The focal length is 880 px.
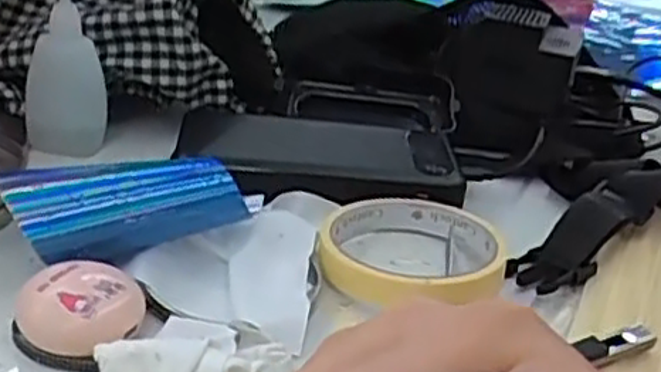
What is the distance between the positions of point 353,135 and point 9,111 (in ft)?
0.661

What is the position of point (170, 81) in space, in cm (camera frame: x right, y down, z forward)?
(-9.2, -6.0, 50.1)

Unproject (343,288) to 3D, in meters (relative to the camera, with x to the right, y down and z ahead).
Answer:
(0.006, 0.047, 0.400)

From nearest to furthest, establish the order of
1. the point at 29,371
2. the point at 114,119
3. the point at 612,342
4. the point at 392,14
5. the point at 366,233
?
the point at 29,371 → the point at 612,342 → the point at 366,233 → the point at 114,119 → the point at 392,14

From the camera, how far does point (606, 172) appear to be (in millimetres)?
501

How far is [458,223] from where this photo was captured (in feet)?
1.481

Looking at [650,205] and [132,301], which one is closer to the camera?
[132,301]

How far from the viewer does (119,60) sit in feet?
1.614

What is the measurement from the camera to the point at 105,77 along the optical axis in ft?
1.648

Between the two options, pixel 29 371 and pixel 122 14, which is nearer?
pixel 29 371

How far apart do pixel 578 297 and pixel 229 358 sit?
185mm

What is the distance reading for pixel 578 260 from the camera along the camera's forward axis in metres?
0.432

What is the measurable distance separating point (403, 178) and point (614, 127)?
18.2cm

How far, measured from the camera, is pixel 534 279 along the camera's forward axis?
0.424m

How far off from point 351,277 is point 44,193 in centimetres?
13.9

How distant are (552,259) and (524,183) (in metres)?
0.099

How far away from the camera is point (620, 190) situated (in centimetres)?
49.0

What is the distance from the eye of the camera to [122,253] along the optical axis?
1.286 ft

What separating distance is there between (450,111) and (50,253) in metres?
0.274

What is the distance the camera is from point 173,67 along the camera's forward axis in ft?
1.642

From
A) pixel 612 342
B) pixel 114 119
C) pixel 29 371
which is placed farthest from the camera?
pixel 114 119

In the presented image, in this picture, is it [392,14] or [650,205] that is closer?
[650,205]

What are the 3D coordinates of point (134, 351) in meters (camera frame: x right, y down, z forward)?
(-0.072, 0.061, 0.320)
